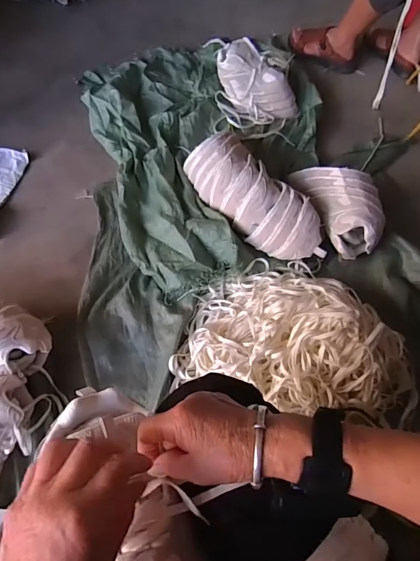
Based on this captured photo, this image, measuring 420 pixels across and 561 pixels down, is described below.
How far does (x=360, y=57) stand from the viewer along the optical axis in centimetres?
155.7

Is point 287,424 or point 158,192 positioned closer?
point 287,424

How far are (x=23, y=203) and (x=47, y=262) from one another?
0.833 feet

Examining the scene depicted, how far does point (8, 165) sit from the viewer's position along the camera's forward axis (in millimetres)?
1178

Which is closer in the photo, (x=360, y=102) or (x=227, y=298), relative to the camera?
(x=227, y=298)

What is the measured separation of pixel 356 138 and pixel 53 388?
1.11m

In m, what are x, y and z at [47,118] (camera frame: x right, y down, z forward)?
(-0.541, -0.539, 1.282)

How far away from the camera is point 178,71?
4.531ft

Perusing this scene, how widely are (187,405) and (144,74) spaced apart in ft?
4.32

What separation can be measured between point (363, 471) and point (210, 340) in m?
0.55

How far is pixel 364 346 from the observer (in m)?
0.73

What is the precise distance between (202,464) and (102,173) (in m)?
1.04

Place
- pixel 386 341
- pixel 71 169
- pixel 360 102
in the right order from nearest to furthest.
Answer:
pixel 386 341
pixel 71 169
pixel 360 102

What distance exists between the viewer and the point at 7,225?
1094 mm

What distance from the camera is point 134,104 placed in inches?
49.15

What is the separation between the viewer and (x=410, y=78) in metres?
1.38

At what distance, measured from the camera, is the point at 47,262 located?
1015 millimetres

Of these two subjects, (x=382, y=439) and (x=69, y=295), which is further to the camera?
(x=69, y=295)

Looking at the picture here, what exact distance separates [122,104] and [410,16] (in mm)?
963

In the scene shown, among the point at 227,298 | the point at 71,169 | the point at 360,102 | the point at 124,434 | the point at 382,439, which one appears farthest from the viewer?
the point at 360,102

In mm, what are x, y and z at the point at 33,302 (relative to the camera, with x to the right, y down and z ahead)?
(-425, 54, 931)

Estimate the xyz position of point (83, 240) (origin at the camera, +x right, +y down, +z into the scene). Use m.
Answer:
(-0.337, -0.106, 1.032)

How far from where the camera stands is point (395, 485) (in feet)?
0.91
